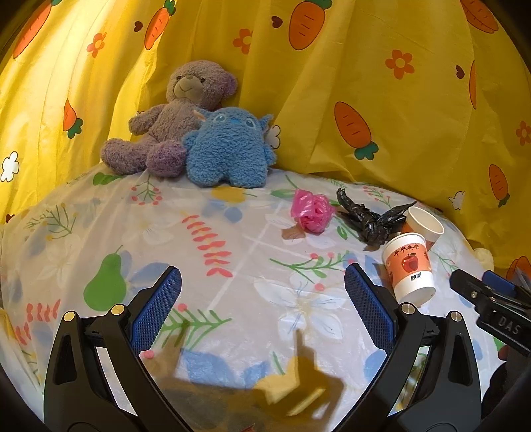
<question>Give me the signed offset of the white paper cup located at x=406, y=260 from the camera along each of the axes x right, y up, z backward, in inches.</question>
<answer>(6.8, -2.3, -7.6)</answer>
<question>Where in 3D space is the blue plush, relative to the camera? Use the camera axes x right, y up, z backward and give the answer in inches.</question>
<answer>(-2.5, 4.7, -14.7)</answer>
